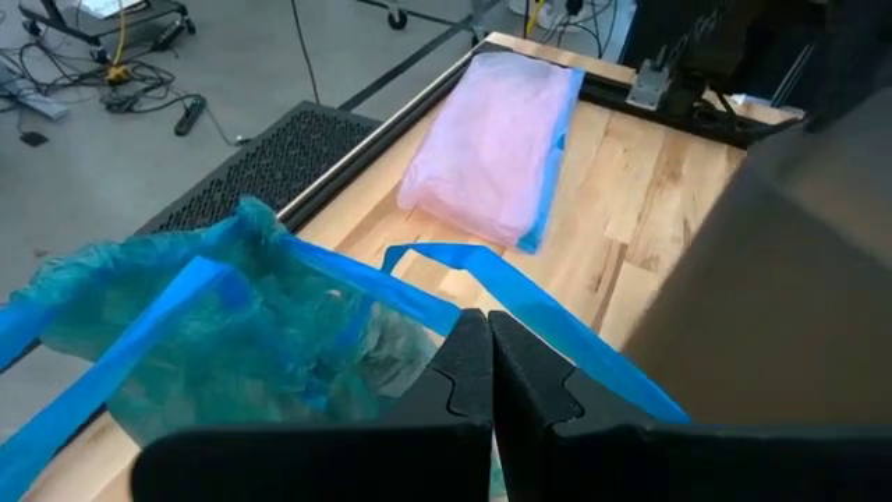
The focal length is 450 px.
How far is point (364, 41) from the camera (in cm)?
260.8
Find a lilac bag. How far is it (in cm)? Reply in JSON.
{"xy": [481, 173], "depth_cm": 59.7}
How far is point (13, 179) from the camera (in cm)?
168.2
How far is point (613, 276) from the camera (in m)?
0.530
